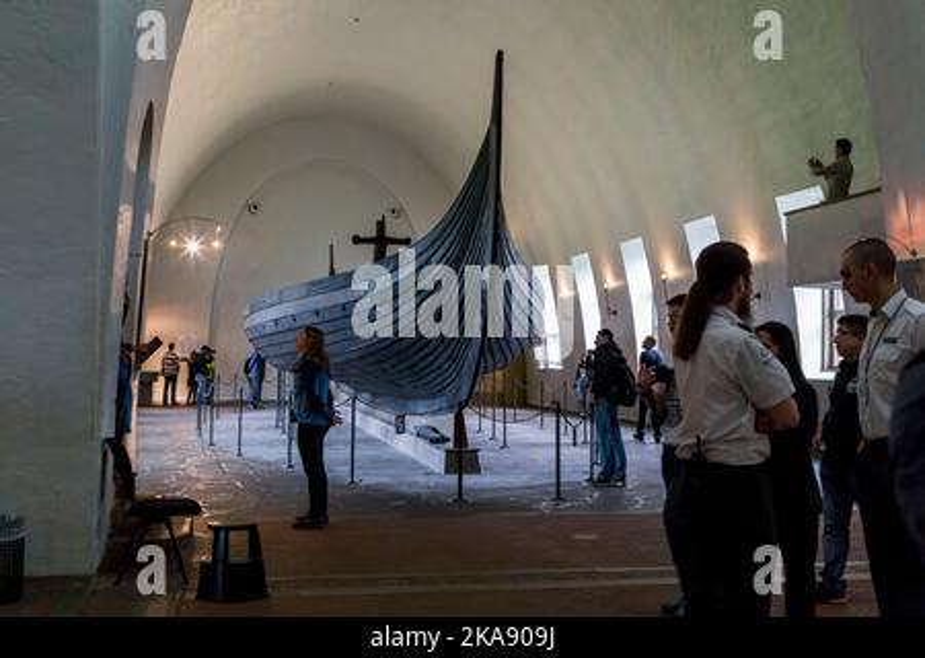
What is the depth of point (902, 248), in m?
7.953
